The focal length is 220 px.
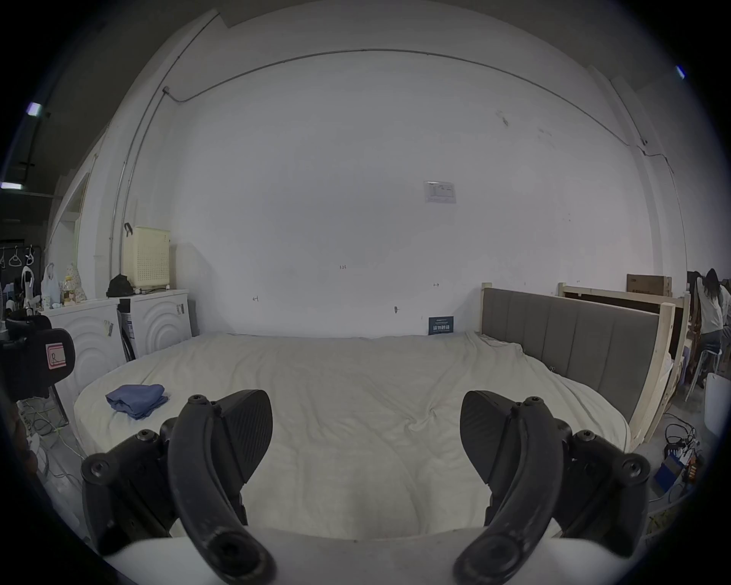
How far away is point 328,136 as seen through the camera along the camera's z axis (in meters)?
1.324

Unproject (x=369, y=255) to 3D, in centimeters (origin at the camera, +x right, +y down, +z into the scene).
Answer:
(2.4, -23.7, 137.5)

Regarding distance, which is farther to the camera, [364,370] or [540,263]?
[540,263]

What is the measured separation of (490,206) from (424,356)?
3.806 feet

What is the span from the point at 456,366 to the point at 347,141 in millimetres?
1577

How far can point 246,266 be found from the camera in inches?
55.65

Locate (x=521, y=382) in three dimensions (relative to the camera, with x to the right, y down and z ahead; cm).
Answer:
(54.3, 31.4, 58.5)

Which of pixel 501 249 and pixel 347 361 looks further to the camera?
pixel 501 249

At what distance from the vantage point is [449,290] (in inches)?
53.77

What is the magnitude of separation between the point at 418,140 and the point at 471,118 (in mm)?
580

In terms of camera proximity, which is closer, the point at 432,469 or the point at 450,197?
the point at 432,469

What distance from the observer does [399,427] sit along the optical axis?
1.641ft

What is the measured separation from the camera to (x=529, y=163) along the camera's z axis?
1256 mm

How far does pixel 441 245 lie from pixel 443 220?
17.2cm

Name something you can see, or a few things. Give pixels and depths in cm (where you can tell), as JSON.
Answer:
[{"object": "short-sleeved shirt", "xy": [137, 400]}, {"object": "bed", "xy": [355, 395], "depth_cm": 66.2}]

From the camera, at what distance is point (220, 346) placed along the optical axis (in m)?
1.070

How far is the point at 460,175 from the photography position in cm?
130.8

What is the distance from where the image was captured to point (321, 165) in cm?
134.4
